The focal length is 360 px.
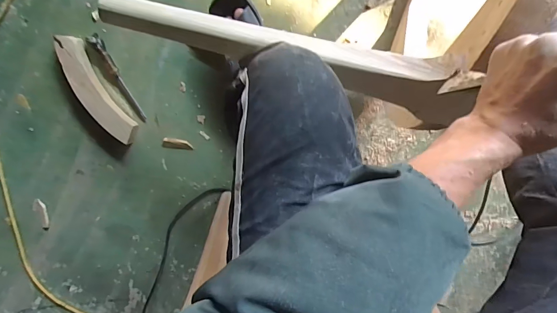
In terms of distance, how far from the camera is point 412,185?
242mm

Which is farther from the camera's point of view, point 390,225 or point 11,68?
point 11,68

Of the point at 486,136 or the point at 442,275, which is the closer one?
the point at 442,275

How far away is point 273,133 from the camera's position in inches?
11.74

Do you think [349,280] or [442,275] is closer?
[349,280]

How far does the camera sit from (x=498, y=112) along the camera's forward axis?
11.29 inches

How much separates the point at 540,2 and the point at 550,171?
1.173 feet

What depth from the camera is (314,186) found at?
0.966 feet

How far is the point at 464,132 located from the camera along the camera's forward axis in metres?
0.293

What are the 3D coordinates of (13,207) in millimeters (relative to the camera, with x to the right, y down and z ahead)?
(-643, 124, 863)

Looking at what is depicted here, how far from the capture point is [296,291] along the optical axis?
21.2 centimetres

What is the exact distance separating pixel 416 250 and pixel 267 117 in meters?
0.155

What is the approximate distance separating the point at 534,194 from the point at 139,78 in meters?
0.809

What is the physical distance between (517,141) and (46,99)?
975mm

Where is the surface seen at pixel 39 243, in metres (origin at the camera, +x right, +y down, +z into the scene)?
(-0.584, 0.213, 0.866)

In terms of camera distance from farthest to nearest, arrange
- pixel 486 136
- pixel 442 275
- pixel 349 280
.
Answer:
pixel 486 136 → pixel 442 275 → pixel 349 280

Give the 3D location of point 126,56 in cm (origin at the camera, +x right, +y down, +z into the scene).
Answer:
(-34.9, -23.0, 81.5)

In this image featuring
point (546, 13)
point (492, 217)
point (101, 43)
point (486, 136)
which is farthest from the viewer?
point (492, 217)

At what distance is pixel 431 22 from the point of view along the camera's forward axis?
0.825 metres

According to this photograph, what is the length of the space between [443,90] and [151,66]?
65.3 cm

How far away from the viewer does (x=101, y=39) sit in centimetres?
81.1

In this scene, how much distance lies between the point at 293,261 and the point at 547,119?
217mm

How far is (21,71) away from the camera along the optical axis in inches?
33.10
